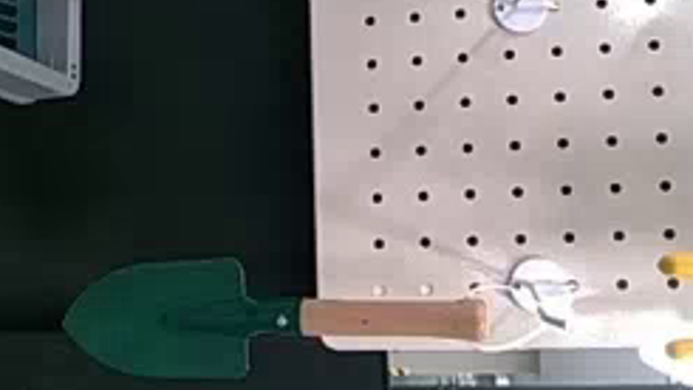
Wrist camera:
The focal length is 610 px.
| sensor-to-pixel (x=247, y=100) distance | 42.3cm |
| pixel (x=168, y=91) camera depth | 43.0cm |
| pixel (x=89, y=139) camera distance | 43.5cm |
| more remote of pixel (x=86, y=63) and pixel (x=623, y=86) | pixel (x=86, y=63) |
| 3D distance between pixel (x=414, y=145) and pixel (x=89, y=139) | 23.3cm |
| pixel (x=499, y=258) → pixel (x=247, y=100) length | 19.8cm |
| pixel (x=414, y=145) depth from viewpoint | 38.8cm |
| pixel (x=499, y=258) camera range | 37.8cm |
